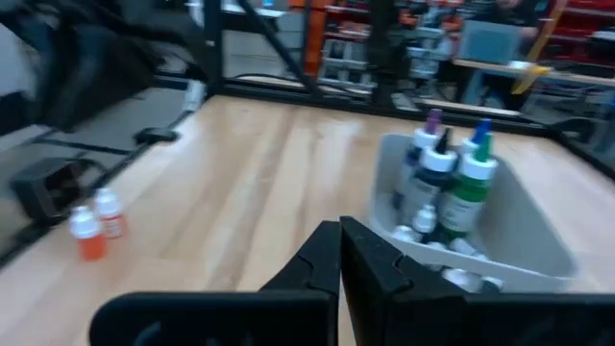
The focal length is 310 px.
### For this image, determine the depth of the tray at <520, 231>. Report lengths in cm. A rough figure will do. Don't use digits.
Twenty-seven centimetres.

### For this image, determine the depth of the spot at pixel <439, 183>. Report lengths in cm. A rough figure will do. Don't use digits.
Twenty-nine centimetres.

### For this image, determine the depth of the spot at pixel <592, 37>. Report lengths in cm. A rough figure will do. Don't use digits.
Three hundred fifteen centimetres.

